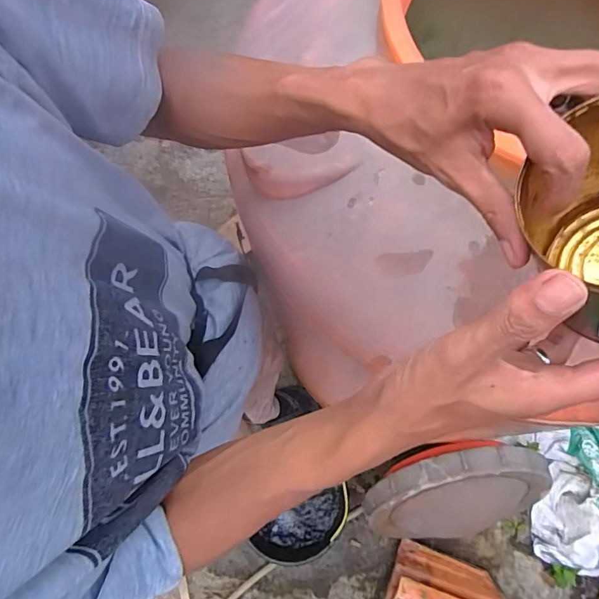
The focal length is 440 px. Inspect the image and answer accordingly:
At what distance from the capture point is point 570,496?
4.002ft

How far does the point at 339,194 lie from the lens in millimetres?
462

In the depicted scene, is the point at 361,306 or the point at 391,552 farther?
the point at 391,552

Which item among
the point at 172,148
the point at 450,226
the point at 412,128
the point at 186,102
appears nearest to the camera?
the point at 412,128

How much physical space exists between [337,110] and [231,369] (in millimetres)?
327

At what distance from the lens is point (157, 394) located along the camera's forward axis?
12.41 inches

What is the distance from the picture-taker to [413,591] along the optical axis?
44.55 inches

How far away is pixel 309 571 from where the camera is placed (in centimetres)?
126.2

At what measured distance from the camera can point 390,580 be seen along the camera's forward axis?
1204 mm

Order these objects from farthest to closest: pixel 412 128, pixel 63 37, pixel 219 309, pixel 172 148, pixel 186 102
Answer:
pixel 172 148 > pixel 219 309 > pixel 186 102 > pixel 63 37 > pixel 412 128

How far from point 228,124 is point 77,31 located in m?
0.107

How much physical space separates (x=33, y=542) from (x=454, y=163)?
0.290 metres

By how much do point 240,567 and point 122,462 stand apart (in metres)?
1.180

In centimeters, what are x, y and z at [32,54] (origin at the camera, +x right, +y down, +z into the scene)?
(-14.3, -13.3, 24.9)

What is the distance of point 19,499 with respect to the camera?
0.732 feet

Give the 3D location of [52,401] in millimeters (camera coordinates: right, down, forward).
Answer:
(-121, 50, 233)

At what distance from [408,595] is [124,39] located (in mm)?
1302

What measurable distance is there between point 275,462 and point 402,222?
0.264m

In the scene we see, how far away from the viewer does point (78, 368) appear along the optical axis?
0.822 feet

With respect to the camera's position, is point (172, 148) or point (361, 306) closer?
point (361, 306)

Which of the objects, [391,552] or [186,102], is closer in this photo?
[186,102]

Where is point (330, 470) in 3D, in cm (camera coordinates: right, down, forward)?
(1.9, 10.0, 26.4)

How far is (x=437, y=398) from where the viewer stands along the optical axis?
0.715 feet
